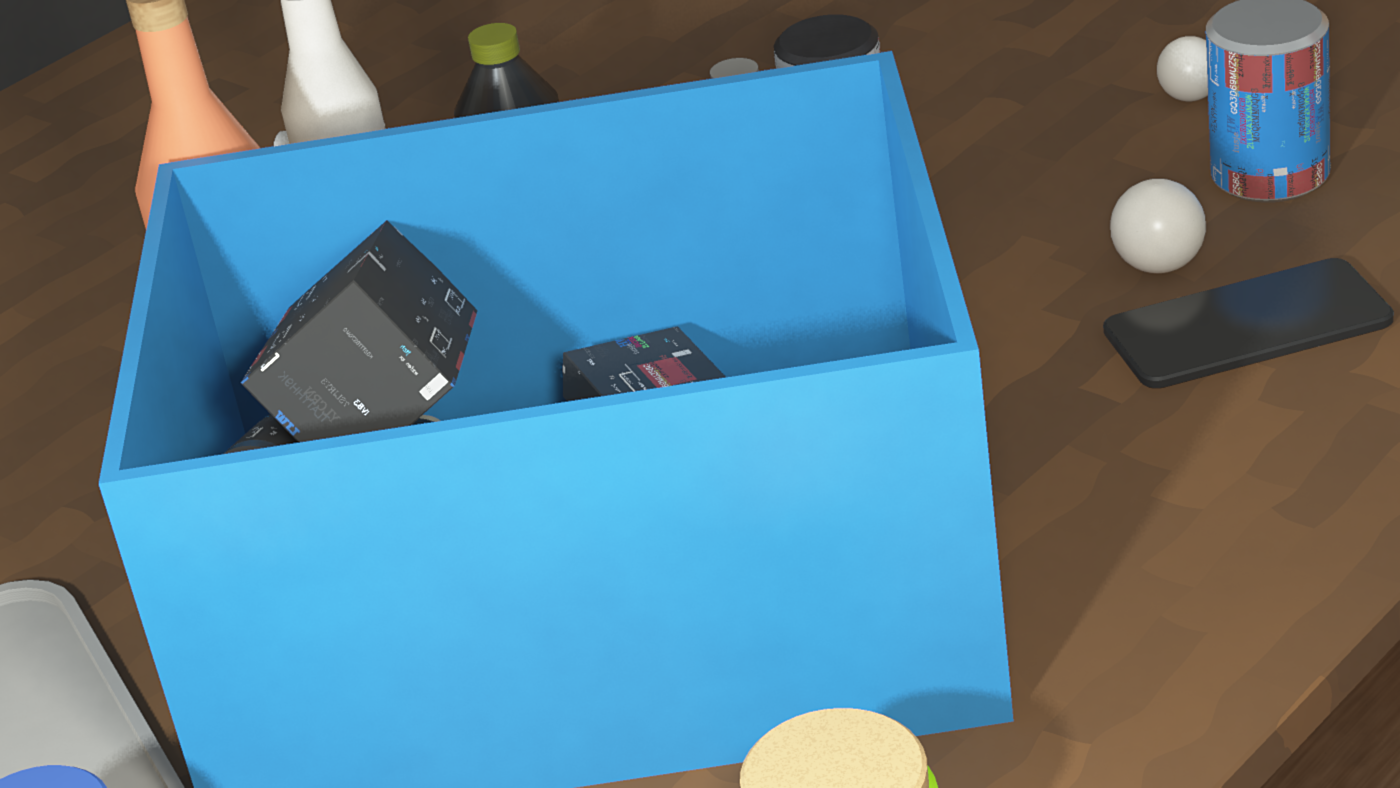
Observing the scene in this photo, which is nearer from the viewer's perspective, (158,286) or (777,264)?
(158,286)

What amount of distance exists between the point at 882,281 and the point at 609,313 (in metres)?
0.155

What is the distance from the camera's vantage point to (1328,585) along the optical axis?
1.423 m

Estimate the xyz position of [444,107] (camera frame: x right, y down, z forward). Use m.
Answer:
(-0.183, -0.205, 1.996)

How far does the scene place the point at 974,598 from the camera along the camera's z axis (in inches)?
52.18

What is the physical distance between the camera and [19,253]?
190.1 centimetres

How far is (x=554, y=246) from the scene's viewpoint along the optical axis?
153.9 centimetres

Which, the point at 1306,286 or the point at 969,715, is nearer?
the point at 969,715

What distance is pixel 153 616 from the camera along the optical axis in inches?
51.03

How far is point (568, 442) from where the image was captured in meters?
1.259

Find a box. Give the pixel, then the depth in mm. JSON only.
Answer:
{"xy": [365, 344], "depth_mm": 1359}

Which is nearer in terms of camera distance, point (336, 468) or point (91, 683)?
point (336, 468)

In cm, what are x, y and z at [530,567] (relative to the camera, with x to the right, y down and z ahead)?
(-7.9, 8.1, 129.6)

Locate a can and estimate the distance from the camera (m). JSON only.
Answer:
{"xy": [1268, 99], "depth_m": 1.693}

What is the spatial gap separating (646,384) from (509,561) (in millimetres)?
227

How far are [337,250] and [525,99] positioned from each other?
23.0cm

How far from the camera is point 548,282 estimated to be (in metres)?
1.552

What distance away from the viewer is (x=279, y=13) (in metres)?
2.165

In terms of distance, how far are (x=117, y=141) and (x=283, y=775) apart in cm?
79.3
